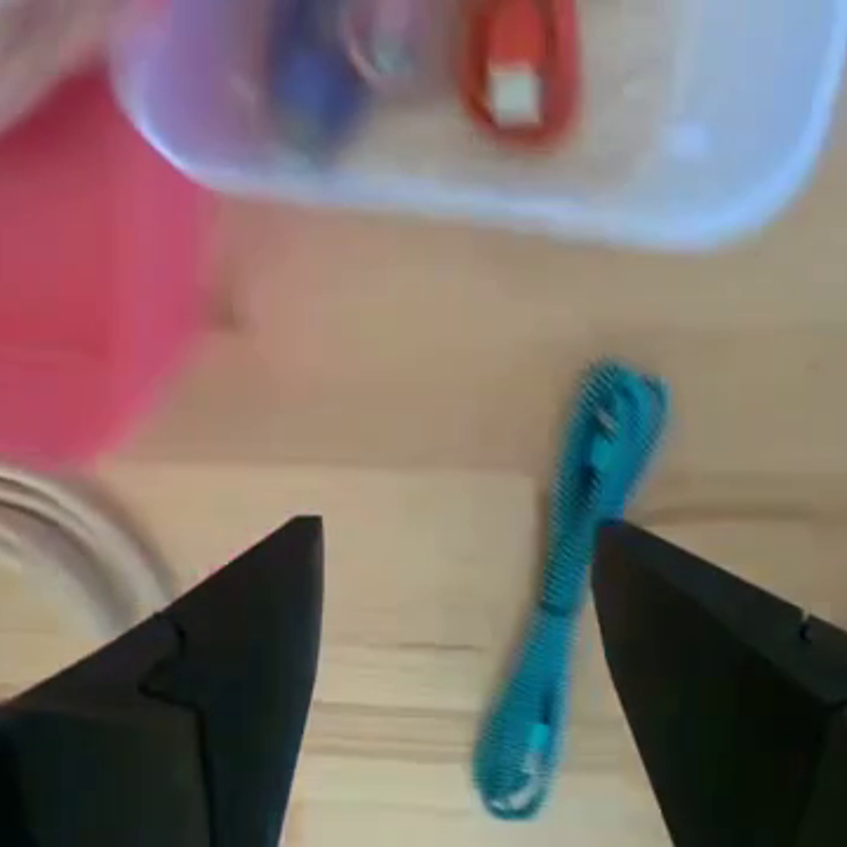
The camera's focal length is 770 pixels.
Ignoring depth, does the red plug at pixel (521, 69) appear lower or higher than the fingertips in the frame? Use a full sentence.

In the frame, the red plug at pixel (521, 69) appears higher than the fingertips.

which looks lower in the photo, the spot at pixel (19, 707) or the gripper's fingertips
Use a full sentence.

In the photo, the spot at pixel (19, 707) appears lower than the gripper's fingertips.

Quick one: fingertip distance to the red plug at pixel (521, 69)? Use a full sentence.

The red plug at pixel (521, 69) sits 14.3cm from the gripper's fingertips.

